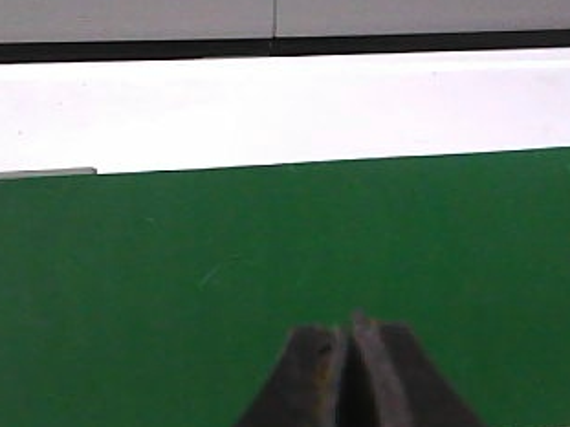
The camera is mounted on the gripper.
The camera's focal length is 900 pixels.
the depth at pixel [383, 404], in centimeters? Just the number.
9.4
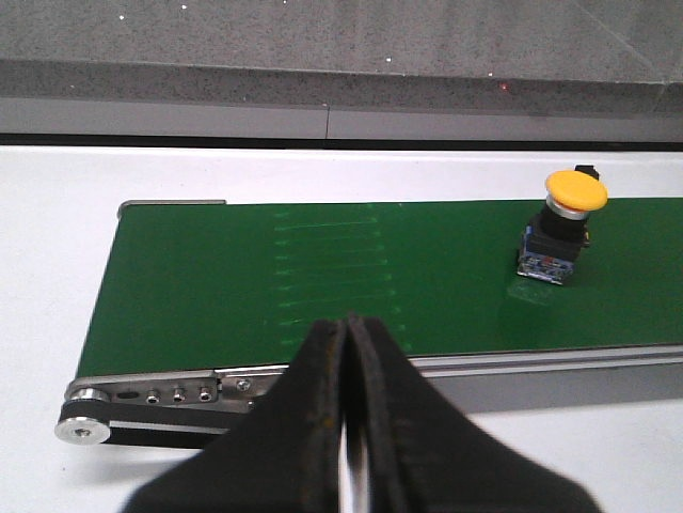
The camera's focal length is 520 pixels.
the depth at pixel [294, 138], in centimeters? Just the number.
59.7
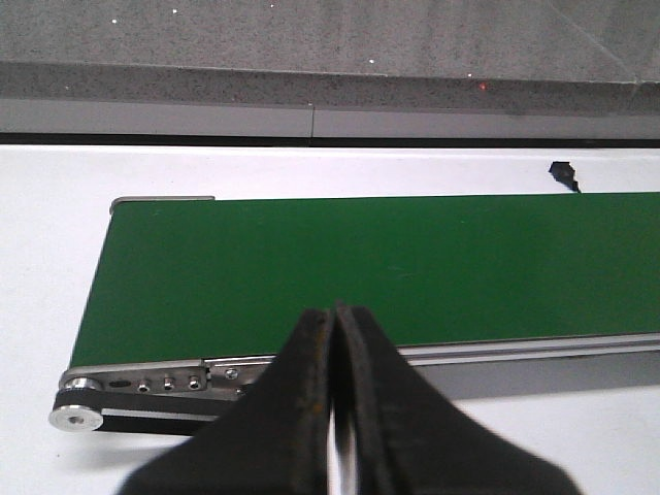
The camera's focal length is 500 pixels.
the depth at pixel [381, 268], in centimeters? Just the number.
37.3
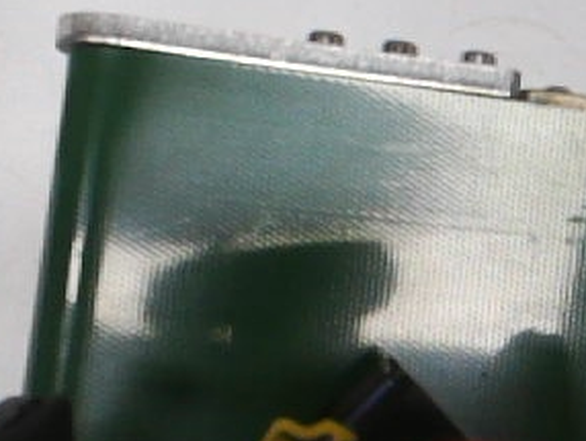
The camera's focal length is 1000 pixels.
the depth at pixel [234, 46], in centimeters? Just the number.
17.5
